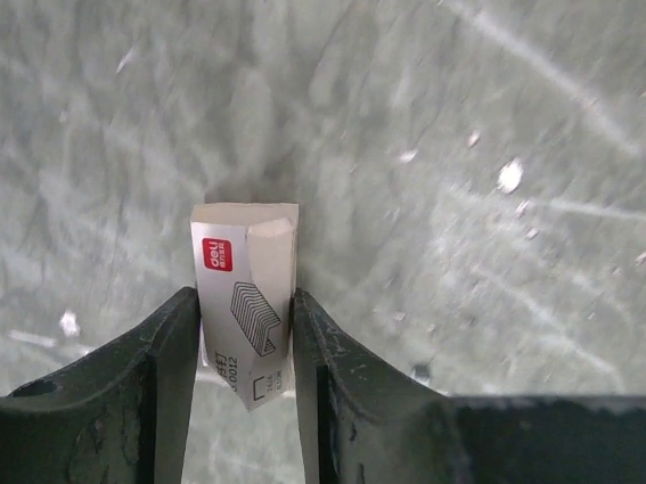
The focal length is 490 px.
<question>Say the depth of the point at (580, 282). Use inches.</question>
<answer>roughly 6.0 in</answer>
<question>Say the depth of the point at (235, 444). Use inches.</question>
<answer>roughly 6.8 in</answer>
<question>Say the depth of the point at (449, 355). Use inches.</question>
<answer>roughly 6.3 in</answer>
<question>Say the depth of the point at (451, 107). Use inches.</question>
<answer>roughly 5.3 in</answer>
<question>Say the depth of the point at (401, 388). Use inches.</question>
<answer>roughly 3.1 in</answer>
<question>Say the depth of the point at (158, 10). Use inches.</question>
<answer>roughly 4.8 in</answer>
